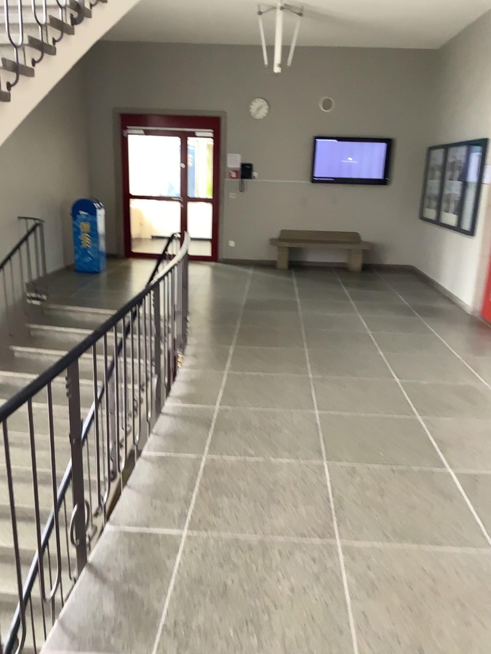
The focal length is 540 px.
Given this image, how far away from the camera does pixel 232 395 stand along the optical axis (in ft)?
12.9

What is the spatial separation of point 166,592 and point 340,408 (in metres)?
1.99

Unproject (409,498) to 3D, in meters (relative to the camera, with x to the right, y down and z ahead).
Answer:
(0.84, 0.91, 2.76)

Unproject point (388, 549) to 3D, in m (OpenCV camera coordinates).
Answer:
(0.63, 1.01, 2.38)

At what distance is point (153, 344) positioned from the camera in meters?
3.41

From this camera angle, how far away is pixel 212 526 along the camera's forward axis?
8.20 feet

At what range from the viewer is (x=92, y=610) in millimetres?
1994

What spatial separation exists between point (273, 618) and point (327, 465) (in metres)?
1.14

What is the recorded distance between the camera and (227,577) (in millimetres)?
2189

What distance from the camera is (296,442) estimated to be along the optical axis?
3297mm

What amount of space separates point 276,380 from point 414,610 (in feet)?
7.62

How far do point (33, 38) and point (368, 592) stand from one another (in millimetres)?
3308

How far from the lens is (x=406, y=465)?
307 centimetres

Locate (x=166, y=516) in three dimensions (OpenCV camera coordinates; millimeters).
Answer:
(-370, 928, 2566)

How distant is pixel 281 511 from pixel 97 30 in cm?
353

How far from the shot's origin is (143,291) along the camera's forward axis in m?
3.23

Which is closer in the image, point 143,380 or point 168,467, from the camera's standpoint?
point 168,467

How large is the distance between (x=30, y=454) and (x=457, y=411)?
9.83 feet

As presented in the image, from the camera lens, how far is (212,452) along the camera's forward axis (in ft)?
10.4
